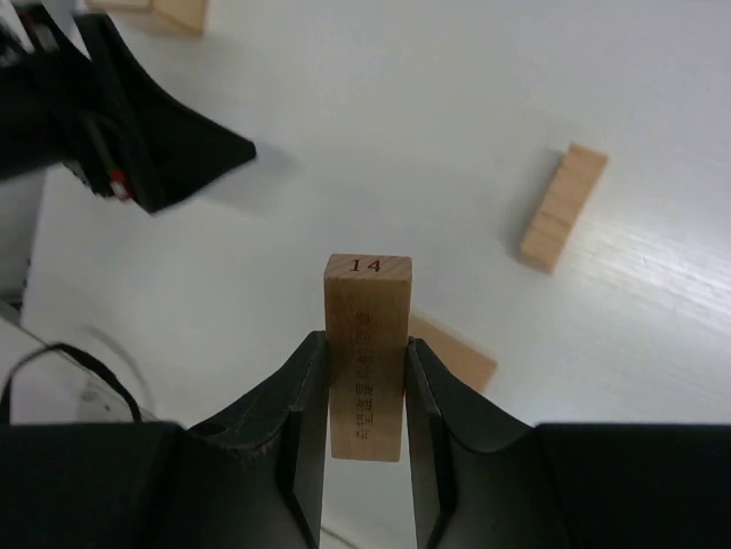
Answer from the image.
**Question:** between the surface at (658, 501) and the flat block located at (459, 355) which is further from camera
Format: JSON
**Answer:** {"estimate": "flat block located at (459, 355)"}

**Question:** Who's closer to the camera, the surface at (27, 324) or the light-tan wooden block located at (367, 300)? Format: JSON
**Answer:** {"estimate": "light-tan wooden block located at (367, 300)"}

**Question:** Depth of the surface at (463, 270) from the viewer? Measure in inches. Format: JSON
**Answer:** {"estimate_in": 13.9}

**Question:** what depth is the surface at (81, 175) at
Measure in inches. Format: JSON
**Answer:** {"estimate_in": 10.0}

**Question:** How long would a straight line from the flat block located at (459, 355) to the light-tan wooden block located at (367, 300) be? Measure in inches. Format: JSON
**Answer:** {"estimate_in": 9.4}

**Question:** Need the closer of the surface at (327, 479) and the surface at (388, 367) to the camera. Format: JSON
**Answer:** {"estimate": "surface at (388, 367)"}

